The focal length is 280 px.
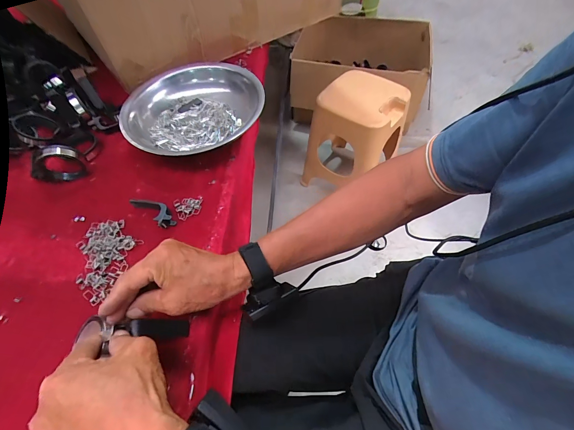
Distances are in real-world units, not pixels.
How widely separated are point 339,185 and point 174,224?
826 millimetres

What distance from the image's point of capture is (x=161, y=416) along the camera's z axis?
0.723 feet

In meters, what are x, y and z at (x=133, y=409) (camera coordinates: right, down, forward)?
(-0.119, 0.151, 0.220)

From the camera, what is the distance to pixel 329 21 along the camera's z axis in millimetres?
804

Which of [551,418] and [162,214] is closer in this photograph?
[551,418]

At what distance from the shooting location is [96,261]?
40.8 cm

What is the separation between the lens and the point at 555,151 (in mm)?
216

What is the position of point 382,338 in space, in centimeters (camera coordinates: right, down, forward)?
(13.6, 17.7, 40.6)

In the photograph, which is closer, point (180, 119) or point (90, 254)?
point (90, 254)

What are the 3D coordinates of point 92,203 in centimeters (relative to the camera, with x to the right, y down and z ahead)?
(-32.4, -2.0, 47.2)

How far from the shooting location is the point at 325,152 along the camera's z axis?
1.267 metres

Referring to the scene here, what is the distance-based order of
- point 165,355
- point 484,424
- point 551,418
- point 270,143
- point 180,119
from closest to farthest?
1. point 551,418
2. point 484,424
3. point 165,355
4. point 180,119
5. point 270,143

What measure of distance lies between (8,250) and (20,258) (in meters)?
0.032

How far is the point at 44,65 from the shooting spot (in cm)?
57.5

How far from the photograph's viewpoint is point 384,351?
395 mm

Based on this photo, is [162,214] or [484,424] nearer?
[484,424]

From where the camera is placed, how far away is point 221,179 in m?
0.480

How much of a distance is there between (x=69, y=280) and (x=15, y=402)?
0.474 feet

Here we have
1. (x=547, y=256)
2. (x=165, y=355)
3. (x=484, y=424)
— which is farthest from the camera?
(x=165, y=355)

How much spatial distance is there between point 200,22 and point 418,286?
62.4 cm

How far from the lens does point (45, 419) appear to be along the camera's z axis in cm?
21.9

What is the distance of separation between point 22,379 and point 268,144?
40.42 inches

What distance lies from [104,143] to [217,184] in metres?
0.251
